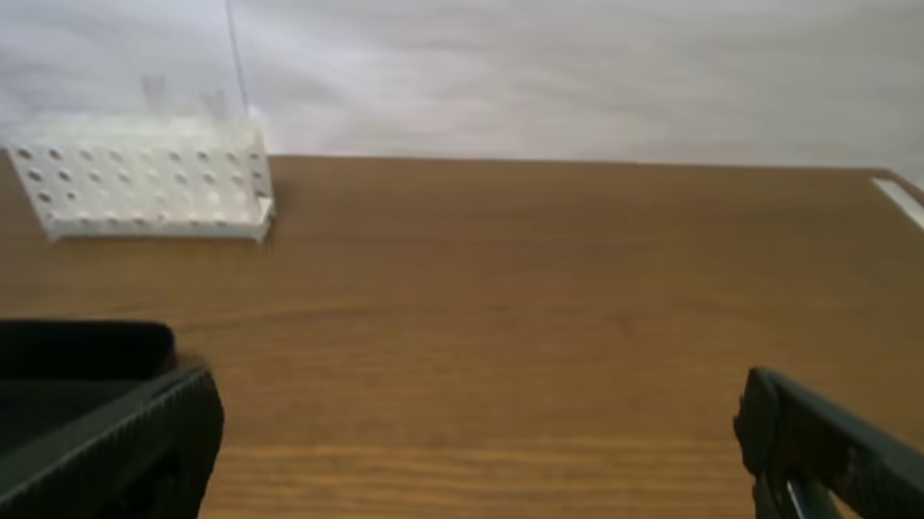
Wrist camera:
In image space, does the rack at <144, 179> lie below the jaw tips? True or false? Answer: False.
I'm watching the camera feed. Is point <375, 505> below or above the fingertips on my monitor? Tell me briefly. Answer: Point <375, 505> appears below the fingertips in the camera image.
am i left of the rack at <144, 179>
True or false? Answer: False.
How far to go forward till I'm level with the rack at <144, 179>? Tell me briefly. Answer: Approx. 29.5cm.
